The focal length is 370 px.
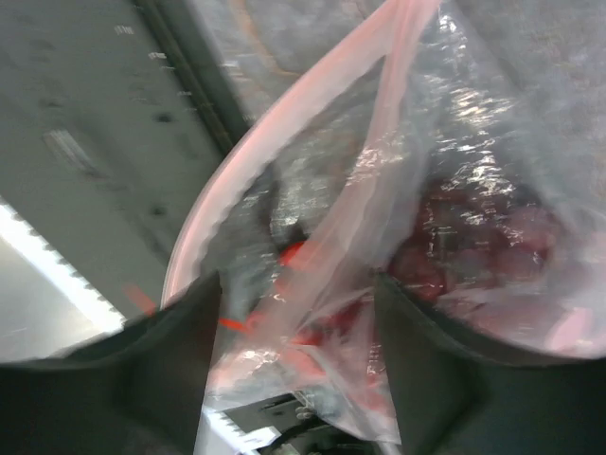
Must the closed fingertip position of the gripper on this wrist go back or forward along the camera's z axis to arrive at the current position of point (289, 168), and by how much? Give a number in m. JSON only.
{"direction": "forward", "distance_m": 0.045}

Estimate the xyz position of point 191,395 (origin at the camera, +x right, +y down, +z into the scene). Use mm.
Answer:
(-32, 49, 107)

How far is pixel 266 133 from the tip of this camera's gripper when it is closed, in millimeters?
73

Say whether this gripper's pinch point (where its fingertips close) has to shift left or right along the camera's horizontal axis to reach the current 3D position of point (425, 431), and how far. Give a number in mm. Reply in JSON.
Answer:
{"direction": "right", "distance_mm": 32}

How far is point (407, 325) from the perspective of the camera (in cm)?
10.3

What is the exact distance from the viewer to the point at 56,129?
0.560 ft

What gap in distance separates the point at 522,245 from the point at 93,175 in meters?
0.20

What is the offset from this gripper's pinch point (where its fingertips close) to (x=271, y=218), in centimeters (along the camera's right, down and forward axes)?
(-1.5, -2.6, 6.1)

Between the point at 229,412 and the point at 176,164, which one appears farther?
the point at 229,412

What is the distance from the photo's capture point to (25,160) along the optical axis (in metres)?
0.18

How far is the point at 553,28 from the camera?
0.538 feet

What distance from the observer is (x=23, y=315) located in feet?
0.77

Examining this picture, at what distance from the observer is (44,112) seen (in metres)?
0.17

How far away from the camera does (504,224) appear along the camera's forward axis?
0.16 m

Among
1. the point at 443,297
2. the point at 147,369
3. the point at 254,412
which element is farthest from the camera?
the point at 254,412

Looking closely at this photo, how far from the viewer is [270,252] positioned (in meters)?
0.22

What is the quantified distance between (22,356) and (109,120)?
0.19 m

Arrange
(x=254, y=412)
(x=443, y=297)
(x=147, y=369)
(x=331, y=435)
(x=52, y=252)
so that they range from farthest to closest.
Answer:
(x=331, y=435) → (x=254, y=412) → (x=52, y=252) → (x=443, y=297) → (x=147, y=369)

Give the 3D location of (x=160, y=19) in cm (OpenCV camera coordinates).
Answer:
(-5.9, -8.7, 15.3)

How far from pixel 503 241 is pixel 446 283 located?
0.03 metres

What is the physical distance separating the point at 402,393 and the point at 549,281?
0.332 feet

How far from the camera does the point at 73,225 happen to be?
19.9 centimetres

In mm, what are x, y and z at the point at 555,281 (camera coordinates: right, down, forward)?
(115, 24, 165)

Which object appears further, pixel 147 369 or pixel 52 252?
pixel 52 252

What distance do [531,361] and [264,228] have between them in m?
0.16

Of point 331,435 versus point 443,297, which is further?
point 331,435

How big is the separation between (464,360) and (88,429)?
0.216 feet
